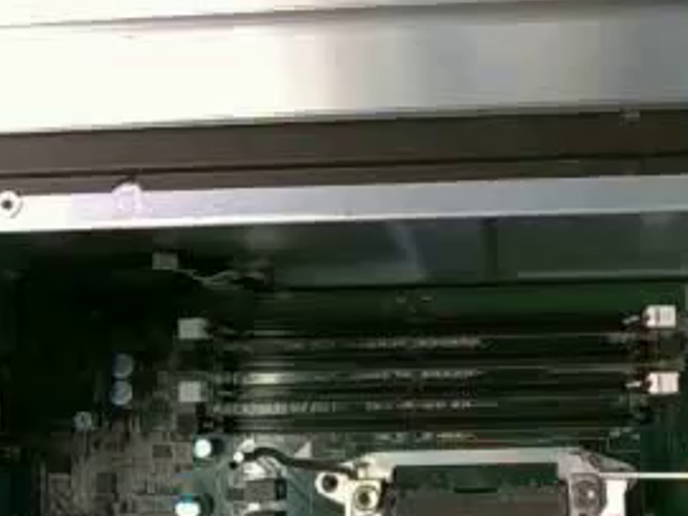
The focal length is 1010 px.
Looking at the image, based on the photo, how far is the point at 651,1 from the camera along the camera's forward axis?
1.183 ft

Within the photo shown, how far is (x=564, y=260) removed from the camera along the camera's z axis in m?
0.291

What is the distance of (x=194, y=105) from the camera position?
0.382m

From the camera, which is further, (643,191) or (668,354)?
(668,354)

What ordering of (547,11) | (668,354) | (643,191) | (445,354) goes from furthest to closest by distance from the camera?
(547,11)
(445,354)
(668,354)
(643,191)

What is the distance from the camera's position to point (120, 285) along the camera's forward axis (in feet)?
1.096

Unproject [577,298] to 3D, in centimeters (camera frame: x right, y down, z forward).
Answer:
(7.6, 1.3, 32.1)

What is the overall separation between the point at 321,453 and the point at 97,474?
0.245 feet

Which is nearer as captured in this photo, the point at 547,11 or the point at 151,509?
the point at 151,509

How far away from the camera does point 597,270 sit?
0.310 metres

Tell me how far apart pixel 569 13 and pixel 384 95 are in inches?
2.90

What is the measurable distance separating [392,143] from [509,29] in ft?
0.654

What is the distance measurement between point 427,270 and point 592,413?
7.0 centimetres

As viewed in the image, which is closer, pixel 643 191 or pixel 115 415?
pixel 643 191

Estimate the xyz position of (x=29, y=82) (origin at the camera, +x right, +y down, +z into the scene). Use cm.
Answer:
(-11.5, -6.4, 39.5)

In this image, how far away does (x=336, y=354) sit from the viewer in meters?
0.331

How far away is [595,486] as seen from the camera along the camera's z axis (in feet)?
1.002

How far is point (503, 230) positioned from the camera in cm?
25.1

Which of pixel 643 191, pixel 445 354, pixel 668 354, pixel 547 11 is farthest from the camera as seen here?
pixel 547 11

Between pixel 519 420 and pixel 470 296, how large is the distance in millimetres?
43

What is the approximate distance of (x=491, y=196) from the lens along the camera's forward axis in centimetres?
18.2

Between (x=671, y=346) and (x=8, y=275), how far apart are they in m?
0.198

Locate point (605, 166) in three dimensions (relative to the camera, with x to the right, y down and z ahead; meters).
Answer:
(0.047, -0.017, 0.179)
